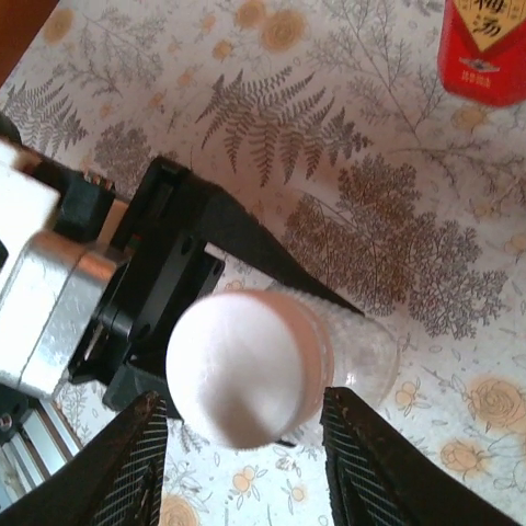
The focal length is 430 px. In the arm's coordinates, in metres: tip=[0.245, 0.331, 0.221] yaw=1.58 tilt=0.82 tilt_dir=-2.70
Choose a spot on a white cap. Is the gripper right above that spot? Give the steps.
White cap: at (244, 366)
Spot straight below the gripper: (256, 407)
Offset right in the image ≈ -0.002 m
Offset up in the image ≈ 0.010 m
Image right, in the arm's axes = (cos(yaw), sin(yaw)) = (cos(1.58), sin(1.58)) = (-0.009, 1.000)
Image up, in the arm's axes = (-sin(yaw), cos(yaw)) = (-1.000, -0.009)
Move = offset right · image right + offset up · image up = -0.002 · (-0.009, 1.000) + 0.010 · (-1.000, -0.009) = (-0.010, -0.002) m
Goal = tip + move = (0.245, 0.331) + (-0.010, -0.002) = (0.235, 0.329) m
Distance to move = √((-0.010)² + (-0.002)²) = 0.010 m
Lined up (within 0.02 m)? 0.010 < 0.02, so yes
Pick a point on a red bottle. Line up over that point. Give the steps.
Red bottle: at (496, 44)
Spot straight below the gripper: (256, 407)
Offset right in the image ≈ 0.092 m
Offset up in the image ≈ 0.179 m
Image right, in the arm's axes = (cos(yaw), sin(yaw)) = (cos(1.58), sin(1.58)) = (-0.009, 1.000)
Image up, in the arm's axes = (-sin(yaw), cos(yaw)) = (-1.000, -0.009)
Move = offset right · image right + offset up · image up = 0.092 · (-0.009, 1.000) + 0.179 · (-1.000, -0.009) = (-0.180, 0.090) m
Goal = tip + move = (0.245, 0.331) + (-0.180, 0.090) = (0.065, 0.421) m
Distance to move = √((-0.180)² + 0.090²) = 0.201 m
Lined up before moving (within 0.02 m)? 0.201 ≥ 0.02, so no
